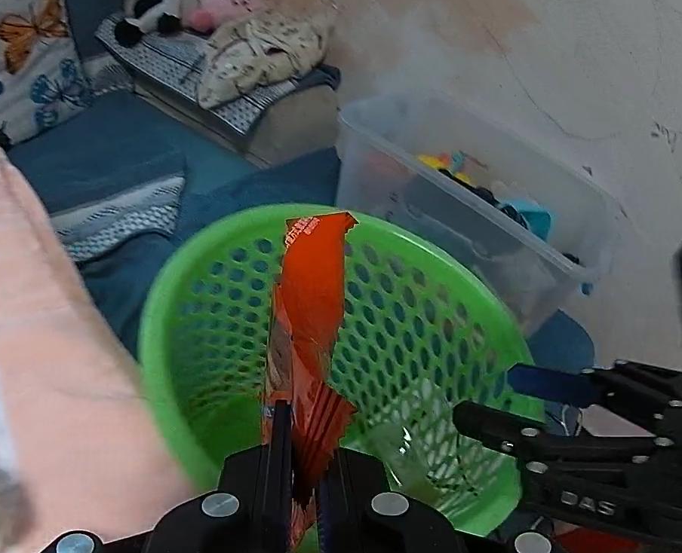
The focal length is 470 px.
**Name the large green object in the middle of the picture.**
A green plastic basket with holes

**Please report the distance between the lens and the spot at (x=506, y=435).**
7.6 inches

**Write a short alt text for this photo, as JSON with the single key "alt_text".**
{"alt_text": "A black gripper holds a torn orange wrapper over a green plastic basket, with a clear storage box by the wall behind it."}

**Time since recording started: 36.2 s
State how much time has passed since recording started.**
36.2 seconds have passed since recording started.

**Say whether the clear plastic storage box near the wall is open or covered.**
The clear plastic storage box is open, with no lid on it.

